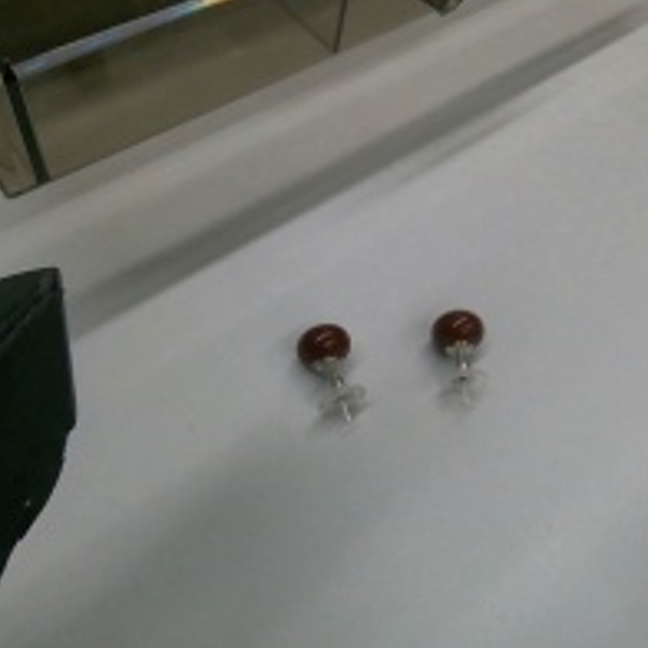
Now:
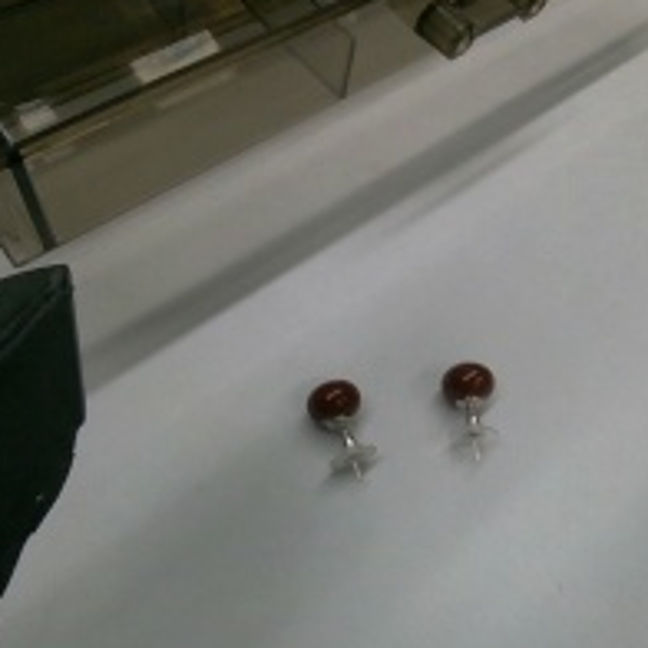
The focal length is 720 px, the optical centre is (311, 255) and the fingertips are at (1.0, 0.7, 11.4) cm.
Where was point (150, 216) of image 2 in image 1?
[144, 174]
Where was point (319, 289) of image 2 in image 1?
[310, 241]
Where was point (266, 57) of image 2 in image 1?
[258, 5]
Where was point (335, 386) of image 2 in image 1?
[325, 329]
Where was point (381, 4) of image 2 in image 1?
out of view
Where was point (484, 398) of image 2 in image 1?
[474, 345]
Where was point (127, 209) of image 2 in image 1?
[121, 149]
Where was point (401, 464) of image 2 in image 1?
[391, 408]
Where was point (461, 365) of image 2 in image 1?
[451, 312]
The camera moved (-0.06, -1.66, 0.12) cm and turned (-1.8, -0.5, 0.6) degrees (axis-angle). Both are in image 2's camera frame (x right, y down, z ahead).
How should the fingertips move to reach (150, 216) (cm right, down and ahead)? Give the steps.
Same point in image 1: (144, 174)
Lens distortion: small
With the camera's turn undone = (144, 174) rotated by (1.8, 0.5, -0.6) degrees = (149, 153)
Disparity in y = 153 - 216 = -63 px
Pixels from centre = 153 - 255 = -102 px
Depth = (focal length × move down - pixels from centre × move ahead) / disparity = (720 × (-1.66) - (-102) × 0.12) / (-63) = (-1195.2 - (-12.24)) / (-63) = -1182.96 / (-63) = 18.8 cm
Right of the camera = (x - centre x) × depth / focal length = (150 - 311) × 18.8 / 720 = -4.2 cm
Down from the camera = (y - centre y) × depth / focal length = (216 - 255) × 18.8 / 720 = -1.0 cm
Offset = (right, down, depth) - fingertips = (-4.2, -1.0, 18.8) - (1.0, 0.7, 11.4) = (-5.2, -1.7, 7.4) cm
Between the fingers? no
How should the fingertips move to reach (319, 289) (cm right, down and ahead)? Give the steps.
Same point in image 1: (310, 241)
Lens distortion: small
With the camera's turn undone = (310, 241) rotated by (1.8, 0.5, -0.6) degrees = (316, 218)
Disparity in y = 218 - 289 = -71 px
Pixels from centre = 218 - 255 = -37 px
Depth = (focal length × move down - pixels from centre × move ahead) / disparity = (720 × (-1.66) - (-37) × 0.12) / (-71) = (-1195.2 - (-4.44)) / (-71) = -1190.76 / (-71) = 16.8 cm
Right of the camera = (x - centre x) × depth / focal length = (319 - 311) × 16.8 / 720 = 0.2 cm
Down from the camera = (y - centre y) × depth / focal length = (289 - 255) × 16.8 / 720 = 0.8 cm
Offset = (right, down, depth) - fingertips = (0.2, 0.8, 16.8) - (1.0, 0.7, 11.4) = (-0.8, 0.1, 5.4) cm
Between the fingers? no
